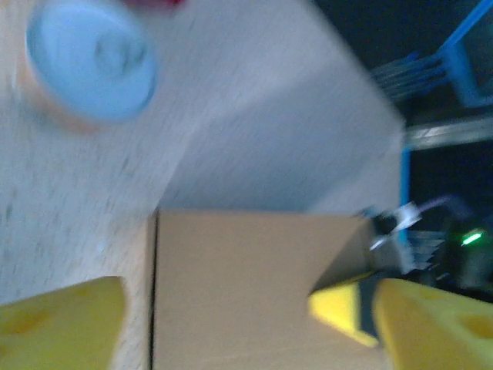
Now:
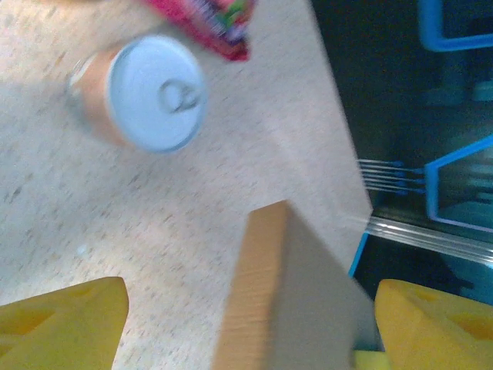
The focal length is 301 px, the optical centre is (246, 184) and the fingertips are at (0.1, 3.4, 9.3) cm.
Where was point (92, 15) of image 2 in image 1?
[6, 17]
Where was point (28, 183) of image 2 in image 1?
[16, 199]
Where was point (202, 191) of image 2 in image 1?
[203, 156]
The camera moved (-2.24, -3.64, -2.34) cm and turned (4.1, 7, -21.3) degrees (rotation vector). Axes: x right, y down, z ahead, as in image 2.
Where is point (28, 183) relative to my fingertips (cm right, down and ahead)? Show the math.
Same point in image 1: (16, 199)
Lens distortion: small
Without the rotation = (16, 199) rotated by (-4.1, -7, 21.3) degrees = (-39, 122)
Shift in x = -39 - 28 = -67 px
Pixels from centre = -39 - 246 = -285 px
Depth = (focal length * move right - pixels from centre * move ahead) / shift = (301 * (-2.24) - (-285) * (-2.34)) / (-67) = (-674.24 - 666.9) / (-67) = -1341.14 / (-67) = 20.0 cm
Right of the camera ~ -14.7 cm
Down from the camera ~ -0.1 cm
From the fingertips = (right, down, depth) - fingertips = (-14.7, -0.1, 20.0) - (0.1, 3.4, 9.3) = (-14.8, -3.5, 10.7) cm
Between the fingers? no
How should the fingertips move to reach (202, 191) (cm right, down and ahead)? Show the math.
Same point in image 1: (203, 156)
Lens distortion: small
Without the rotation = (203, 156) rotated by (-4.1, -7, 21.3) degrees = (175, 156)
Shift in y = 156 - 191 = -35 px
Pixels from centre = 156 - 184 = -28 px
Depth = (focal length * move down - pixels from centre * move ahead) / shift = (301 * (-3.64) - (-28) * (-2.34)) / (-35) = (-1095.64 - 65.52) / (-35) = -1161.16 / (-35) = 33.2 cm
Right of the camera = (x - centre x) * depth / focal length = (202 - 246) * 33.2 / 301 = -4.9 cm
Down from the camera = (y - centre y) * depth / focal length = (191 - 184) * 33.2 / 301 = 0.8 cm
From the fingertips = (right, down, depth) - fingertips = (-4.9, 0.8, 33.2) - (0.1, 3.4, 9.3) = (-5.0, -2.6, 23.9) cm
Between the fingers? no
